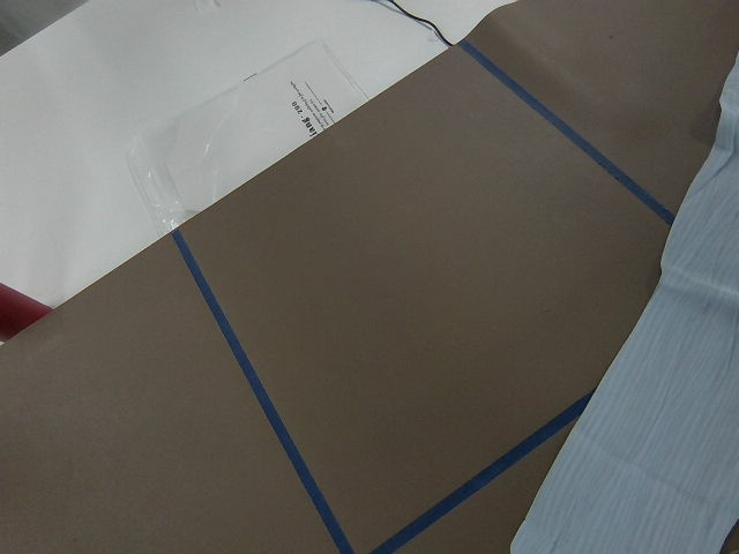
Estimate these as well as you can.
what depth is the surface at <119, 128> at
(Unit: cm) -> Maybe 84.7 cm.
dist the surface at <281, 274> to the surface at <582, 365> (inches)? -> It comes to 11.8 in.
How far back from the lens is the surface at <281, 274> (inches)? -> Approximately 21.9 in.
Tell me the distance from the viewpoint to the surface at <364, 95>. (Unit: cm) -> That's 77.0 cm.
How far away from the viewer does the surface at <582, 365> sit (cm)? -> The surface at <582, 365> sits about 45.7 cm away.
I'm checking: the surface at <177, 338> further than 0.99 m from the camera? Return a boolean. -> False
